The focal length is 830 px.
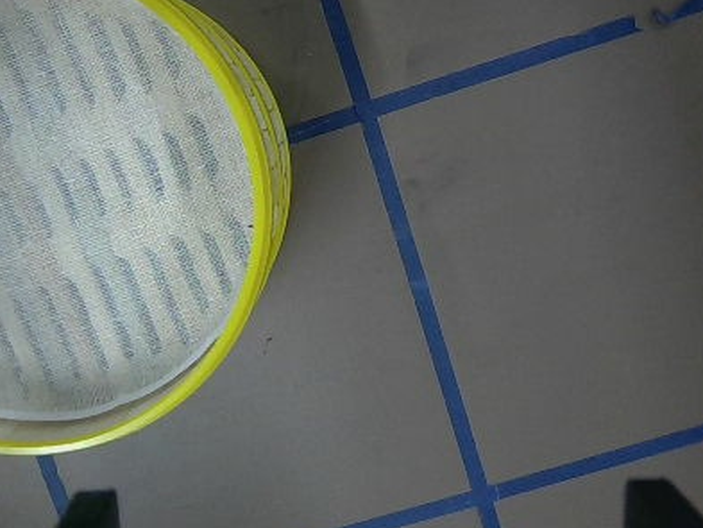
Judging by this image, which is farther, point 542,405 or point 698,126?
point 542,405

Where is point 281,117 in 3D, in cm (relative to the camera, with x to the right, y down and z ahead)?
(-3.8, -8.0, 44.5)

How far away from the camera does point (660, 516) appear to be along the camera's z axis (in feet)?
0.450

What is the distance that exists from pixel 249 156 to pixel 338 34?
0.140 meters

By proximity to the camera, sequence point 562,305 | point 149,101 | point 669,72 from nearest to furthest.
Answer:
point 149,101 < point 669,72 < point 562,305

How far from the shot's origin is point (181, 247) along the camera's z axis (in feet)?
1.258

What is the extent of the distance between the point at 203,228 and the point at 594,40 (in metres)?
0.239

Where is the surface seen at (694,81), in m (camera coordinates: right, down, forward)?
(0.189, -0.101, 0.457)

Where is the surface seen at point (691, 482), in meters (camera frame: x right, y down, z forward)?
(0.201, 0.128, 0.512)

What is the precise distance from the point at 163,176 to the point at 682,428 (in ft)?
1.105

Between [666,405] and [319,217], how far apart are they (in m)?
0.231

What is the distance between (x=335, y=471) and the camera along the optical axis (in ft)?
1.664

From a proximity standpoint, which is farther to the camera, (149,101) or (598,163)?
(598,163)

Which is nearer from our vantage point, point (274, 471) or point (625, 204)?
point (625, 204)

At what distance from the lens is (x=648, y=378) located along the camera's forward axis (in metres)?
0.497

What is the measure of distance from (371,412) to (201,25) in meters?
0.254

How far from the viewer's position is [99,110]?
14.48 inches

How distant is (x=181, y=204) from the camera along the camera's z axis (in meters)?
0.379

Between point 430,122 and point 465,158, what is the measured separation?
0.094ft

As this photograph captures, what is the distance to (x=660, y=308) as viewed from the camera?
0.487m

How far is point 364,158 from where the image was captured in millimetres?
464

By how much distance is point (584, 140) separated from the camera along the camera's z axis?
0.464m

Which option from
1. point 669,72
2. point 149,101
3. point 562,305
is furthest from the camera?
point 562,305
